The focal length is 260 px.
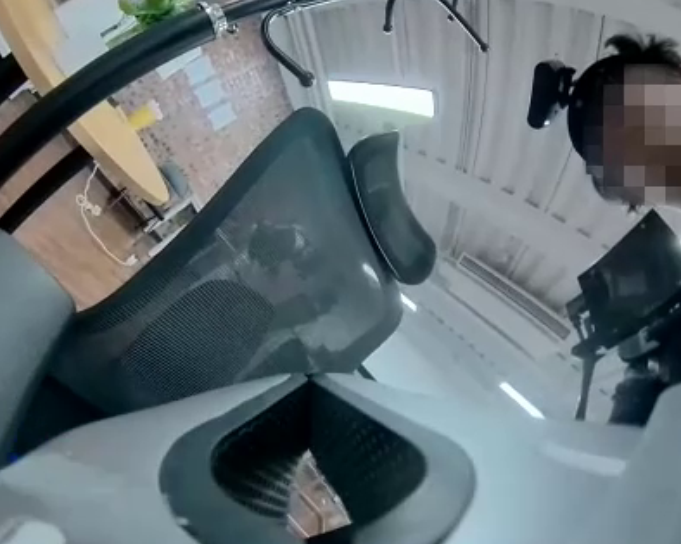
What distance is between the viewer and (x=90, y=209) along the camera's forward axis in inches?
53.90

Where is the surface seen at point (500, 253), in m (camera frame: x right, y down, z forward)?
(1.691, -0.166, 2.601)

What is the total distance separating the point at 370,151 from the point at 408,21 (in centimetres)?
214.0

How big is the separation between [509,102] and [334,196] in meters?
1.999

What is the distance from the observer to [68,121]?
175 millimetres

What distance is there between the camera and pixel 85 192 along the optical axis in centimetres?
138.5

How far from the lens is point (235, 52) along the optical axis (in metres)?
1.931

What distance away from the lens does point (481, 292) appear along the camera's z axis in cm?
271.9

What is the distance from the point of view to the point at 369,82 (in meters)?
1.736

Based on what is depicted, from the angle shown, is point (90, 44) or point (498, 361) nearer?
point (90, 44)

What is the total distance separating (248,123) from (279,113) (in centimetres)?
42.1

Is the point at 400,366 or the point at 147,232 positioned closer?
the point at 147,232

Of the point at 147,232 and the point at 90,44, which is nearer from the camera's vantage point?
the point at 90,44

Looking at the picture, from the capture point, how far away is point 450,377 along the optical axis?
3851 mm

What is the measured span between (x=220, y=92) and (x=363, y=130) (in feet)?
5.573

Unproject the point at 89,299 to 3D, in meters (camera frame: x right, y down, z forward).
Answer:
(-1.290, 0.188, 0.996)

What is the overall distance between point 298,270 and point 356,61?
2.655 metres

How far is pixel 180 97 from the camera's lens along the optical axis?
1.850 meters

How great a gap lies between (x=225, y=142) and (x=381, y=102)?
1696 mm

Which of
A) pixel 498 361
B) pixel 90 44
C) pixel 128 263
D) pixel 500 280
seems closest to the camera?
pixel 90 44

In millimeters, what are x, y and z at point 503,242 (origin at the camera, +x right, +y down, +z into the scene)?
(1664, -262, 2483)

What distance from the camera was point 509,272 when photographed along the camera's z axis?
2665 mm

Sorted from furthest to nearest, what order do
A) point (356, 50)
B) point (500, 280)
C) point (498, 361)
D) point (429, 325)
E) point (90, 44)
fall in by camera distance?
point (429, 325)
point (498, 361)
point (500, 280)
point (356, 50)
point (90, 44)
